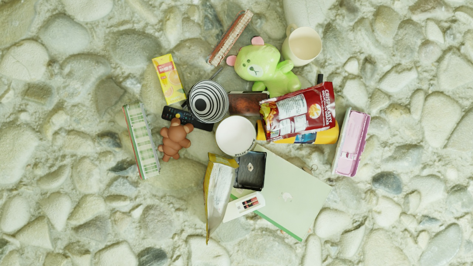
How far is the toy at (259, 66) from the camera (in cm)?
95.7
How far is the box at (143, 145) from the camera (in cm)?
92.8
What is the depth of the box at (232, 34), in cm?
95.3
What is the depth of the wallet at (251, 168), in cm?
99.1
